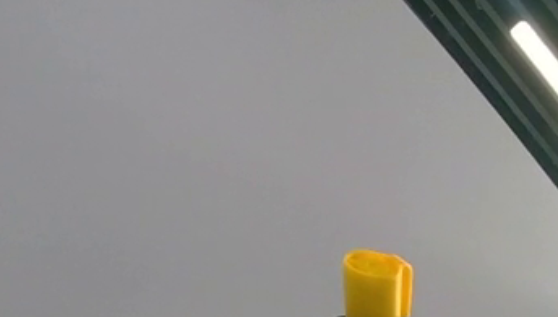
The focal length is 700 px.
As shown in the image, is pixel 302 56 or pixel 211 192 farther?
pixel 302 56

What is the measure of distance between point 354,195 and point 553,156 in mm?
2598

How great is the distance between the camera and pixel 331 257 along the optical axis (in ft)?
2.82

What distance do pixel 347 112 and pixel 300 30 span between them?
0.12 meters

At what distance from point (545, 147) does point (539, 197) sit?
245.4 centimetres

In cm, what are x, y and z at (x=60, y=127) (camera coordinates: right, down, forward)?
(-24.3, -3.2, 85.1)

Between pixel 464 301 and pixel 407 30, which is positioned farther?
pixel 407 30

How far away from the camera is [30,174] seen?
2.734ft

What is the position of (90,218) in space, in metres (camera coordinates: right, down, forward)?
(-0.210, 0.071, 0.831)

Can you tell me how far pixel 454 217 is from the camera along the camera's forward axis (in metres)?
0.90

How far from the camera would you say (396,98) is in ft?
3.02

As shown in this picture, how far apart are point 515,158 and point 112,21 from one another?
539mm

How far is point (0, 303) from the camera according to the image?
795 mm

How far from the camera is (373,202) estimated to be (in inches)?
34.77

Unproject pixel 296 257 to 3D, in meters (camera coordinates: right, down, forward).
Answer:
(0.022, 0.121, 0.853)

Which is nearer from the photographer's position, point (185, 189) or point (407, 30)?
point (185, 189)

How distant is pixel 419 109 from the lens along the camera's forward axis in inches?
36.29

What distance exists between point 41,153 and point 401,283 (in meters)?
0.76

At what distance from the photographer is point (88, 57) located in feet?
2.87

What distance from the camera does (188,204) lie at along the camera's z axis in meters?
0.85

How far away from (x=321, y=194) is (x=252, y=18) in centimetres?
23.7
